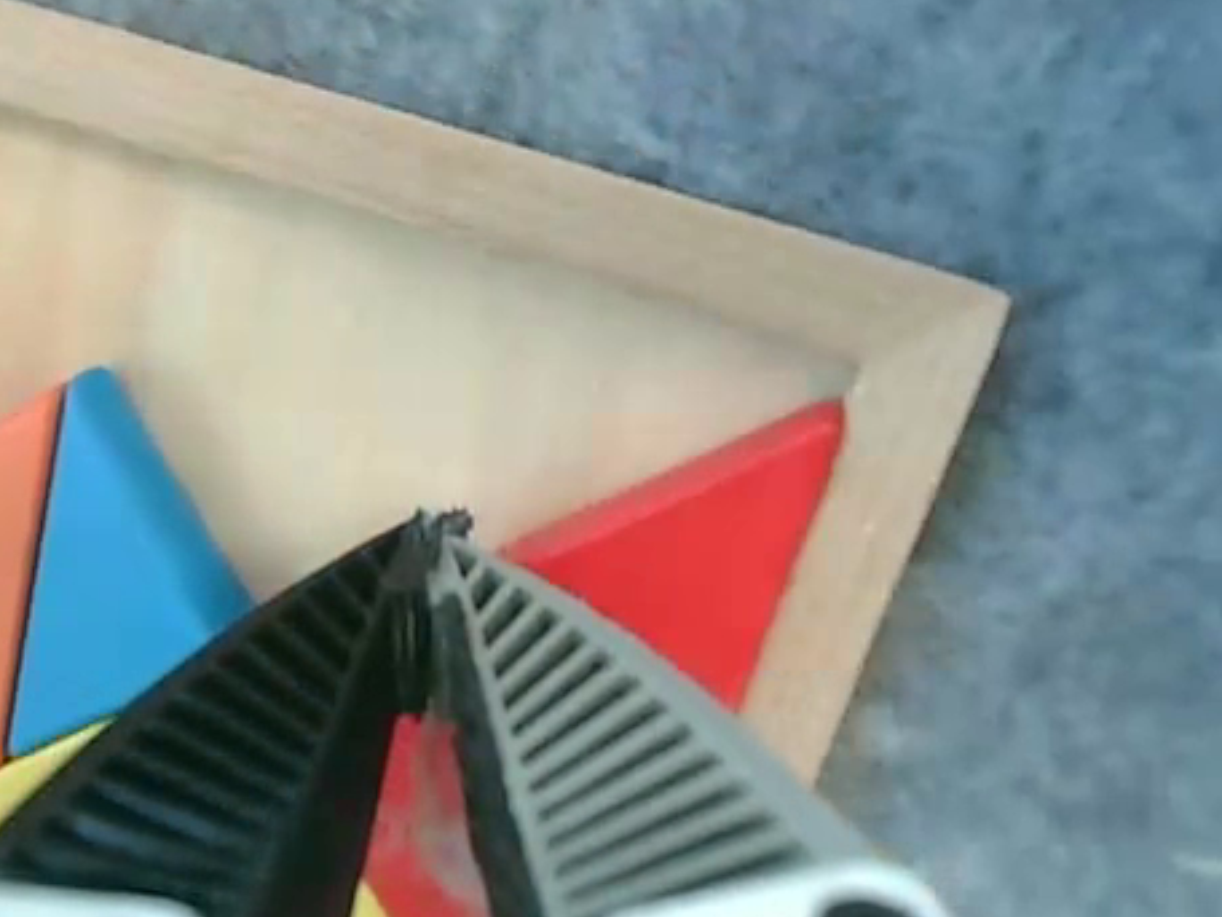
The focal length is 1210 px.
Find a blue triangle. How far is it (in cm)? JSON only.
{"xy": [132, 591], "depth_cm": 12.9}
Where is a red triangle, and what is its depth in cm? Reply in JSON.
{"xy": [687, 556], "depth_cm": 11.8}
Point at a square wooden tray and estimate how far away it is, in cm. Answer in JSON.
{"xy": [365, 315], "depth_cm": 12.1}
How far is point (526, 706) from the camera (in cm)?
9.3
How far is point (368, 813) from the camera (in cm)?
10.8
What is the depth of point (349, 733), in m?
0.10
